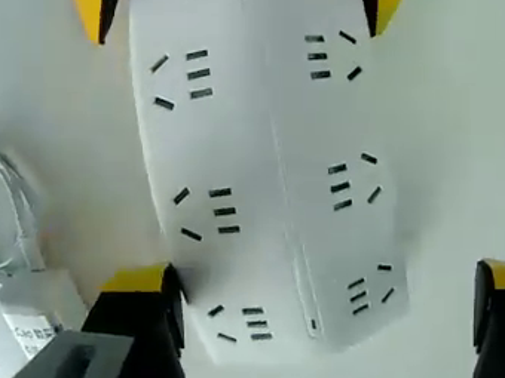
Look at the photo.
distance from camera to the spot at pixel (278, 245)?
=> ~10.1 centimetres
I want to know how far the spot at pixel (232, 200) is from the camera.
=> ~10.1 centimetres
What margin of depth does the spot at pixel (70, 226) have over the spot at pixel (269, 217)?
=> ~3.1 centimetres
Could you estimate how far the spot at pixel (60, 126) is from the camera?
=> ~12.4 centimetres
What is the true 3D distance from the spot at pixel (70, 226) to the spot at pixel (195, 125)?
=> ~8.7 centimetres
How far away does the spot at pixel (195, 125) sit from the point where this was shot?
=> ~9.7 centimetres
